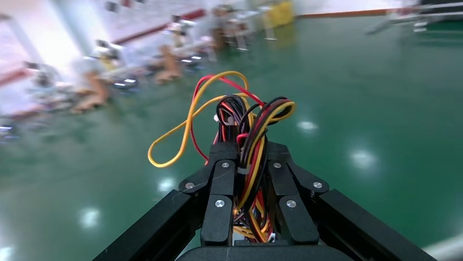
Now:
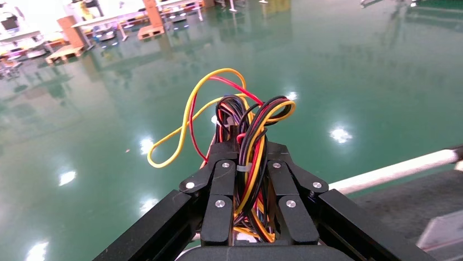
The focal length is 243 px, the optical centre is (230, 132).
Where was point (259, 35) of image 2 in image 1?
[270, 71]
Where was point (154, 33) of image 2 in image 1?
[171, 77]
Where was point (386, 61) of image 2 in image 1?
[402, 88]
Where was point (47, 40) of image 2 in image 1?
[73, 92]
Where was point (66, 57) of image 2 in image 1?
[92, 106]
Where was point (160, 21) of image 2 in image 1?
[175, 65]
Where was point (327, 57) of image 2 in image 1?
[340, 88]
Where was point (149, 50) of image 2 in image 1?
[167, 92]
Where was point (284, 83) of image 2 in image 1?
[301, 118]
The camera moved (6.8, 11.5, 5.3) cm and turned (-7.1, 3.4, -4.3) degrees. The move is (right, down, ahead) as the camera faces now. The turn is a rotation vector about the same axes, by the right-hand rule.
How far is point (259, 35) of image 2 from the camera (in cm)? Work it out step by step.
In image 1: (270, 71)
Lens distortion: small
With the camera's turn undone = (270, 71) rotated by (7.1, -3.4, 4.3) degrees = (262, 41)
Disparity in y = 41 - 35 = 6 px, too small to triangulate
Estimated depth ≈ 488.6 cm
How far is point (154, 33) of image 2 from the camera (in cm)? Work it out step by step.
In image 1: (171, 77)
Lens distortion: small
With the camera's turn undone = (171, 77) rotated by (7.1, -3.4, 4.3) degrees = (159, 38)
Disparity in x = 159 - 154 = 5 px, too small to triangulate
Estimated depth ≈ 663.2 cm
